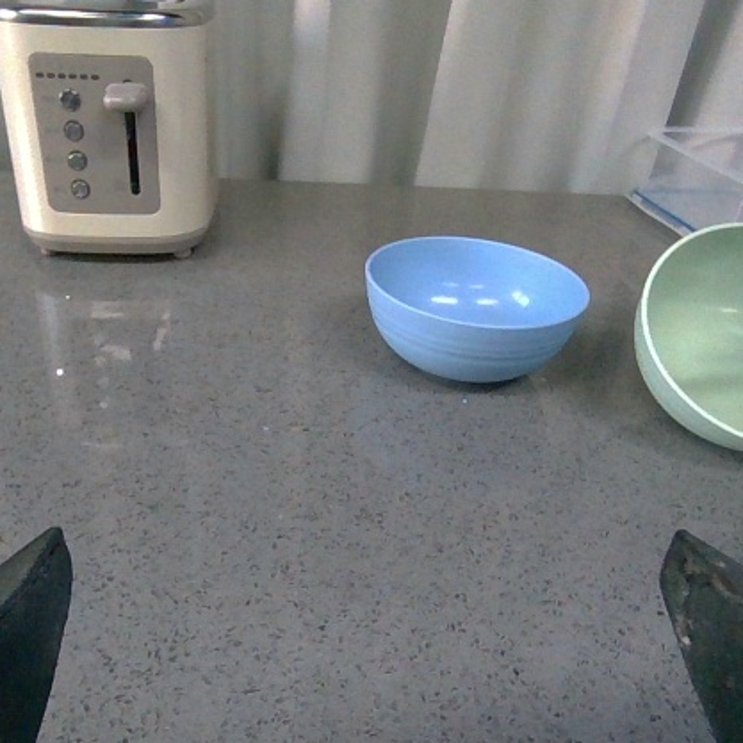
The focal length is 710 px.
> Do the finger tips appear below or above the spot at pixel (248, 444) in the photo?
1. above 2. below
2.
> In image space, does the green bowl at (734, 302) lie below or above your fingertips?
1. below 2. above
2.
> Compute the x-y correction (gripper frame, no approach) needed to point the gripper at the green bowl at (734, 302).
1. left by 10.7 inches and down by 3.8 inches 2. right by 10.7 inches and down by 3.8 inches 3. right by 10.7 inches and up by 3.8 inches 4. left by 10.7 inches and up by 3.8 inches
2.
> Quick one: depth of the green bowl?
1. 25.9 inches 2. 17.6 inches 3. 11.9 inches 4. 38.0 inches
2.
